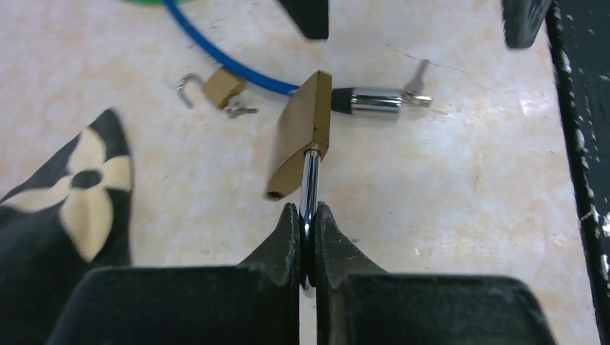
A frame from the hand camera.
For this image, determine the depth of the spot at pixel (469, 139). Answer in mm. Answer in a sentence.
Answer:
In camera coordinates, the spot at pixel (469, 139) has a depth of 254 mm.
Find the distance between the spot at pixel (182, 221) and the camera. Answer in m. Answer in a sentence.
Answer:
The z-distance from the camera to the spot at pixel (182, 221) is 0.312 m.
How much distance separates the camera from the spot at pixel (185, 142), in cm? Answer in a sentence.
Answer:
The estimated depth of the spot at pixel (185, 142) from the camera is 32.6 cm.
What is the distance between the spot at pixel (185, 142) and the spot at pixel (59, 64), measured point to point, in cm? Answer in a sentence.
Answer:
The distance separating the spot at pixel (185, 142) and the spot at pixel (59, 64) is roughly 23.2 cm.
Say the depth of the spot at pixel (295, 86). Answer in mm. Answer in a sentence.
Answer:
Measured from the camera, the spot at pixel (295, 86) is 287 mm away.
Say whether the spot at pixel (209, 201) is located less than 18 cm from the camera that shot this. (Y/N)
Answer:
N
